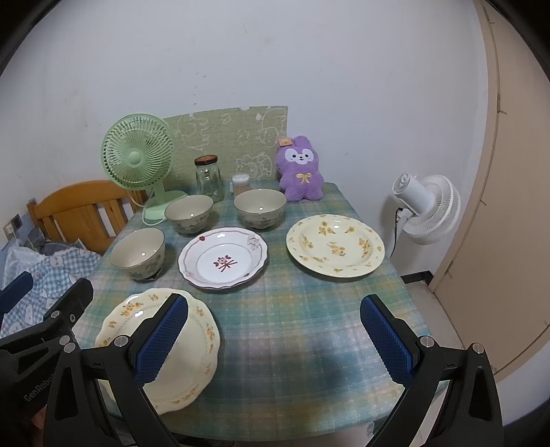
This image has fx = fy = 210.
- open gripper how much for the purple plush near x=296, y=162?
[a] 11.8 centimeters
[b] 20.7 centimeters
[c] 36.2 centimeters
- [a]
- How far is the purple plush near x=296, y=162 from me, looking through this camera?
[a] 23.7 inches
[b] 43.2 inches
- [a]
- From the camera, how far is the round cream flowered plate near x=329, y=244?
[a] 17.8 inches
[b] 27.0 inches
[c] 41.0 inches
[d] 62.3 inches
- [a]
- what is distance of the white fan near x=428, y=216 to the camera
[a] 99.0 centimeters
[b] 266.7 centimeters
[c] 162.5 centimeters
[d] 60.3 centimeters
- [d]
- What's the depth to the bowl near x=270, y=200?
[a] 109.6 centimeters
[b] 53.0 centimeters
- [b]
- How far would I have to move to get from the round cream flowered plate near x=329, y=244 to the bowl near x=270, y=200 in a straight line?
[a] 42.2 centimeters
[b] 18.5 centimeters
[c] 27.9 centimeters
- [b]
